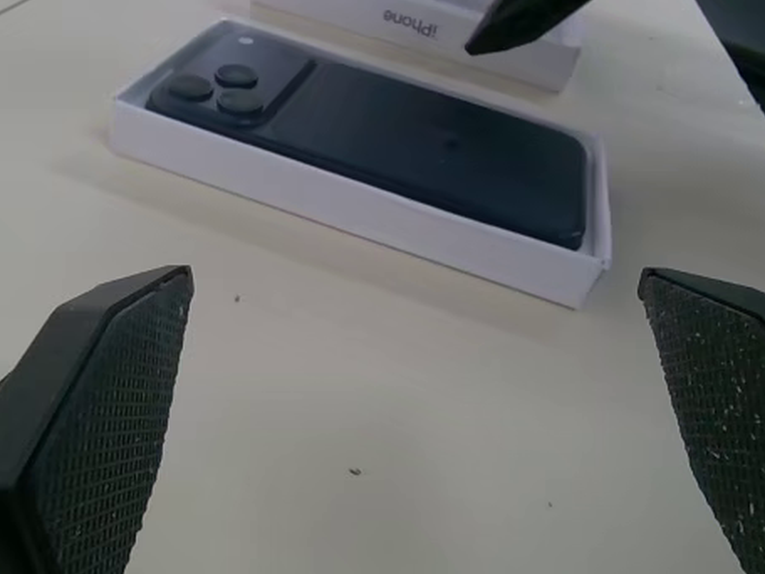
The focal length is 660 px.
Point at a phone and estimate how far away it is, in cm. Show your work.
Position in the image: (433, 148)
Endpoints: (168, 60), (585, 198)
Span in pixels = √((585 - 168)² + (198 - 60)²) = 439 px
Real span ≈ 16.1 cm
Depth = focal length × real span / span in pixels = 660 × 16.1 / 439 = 24.2 cm
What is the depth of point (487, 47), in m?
0.305
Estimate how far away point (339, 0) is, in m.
0.361
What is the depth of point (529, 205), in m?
0.221
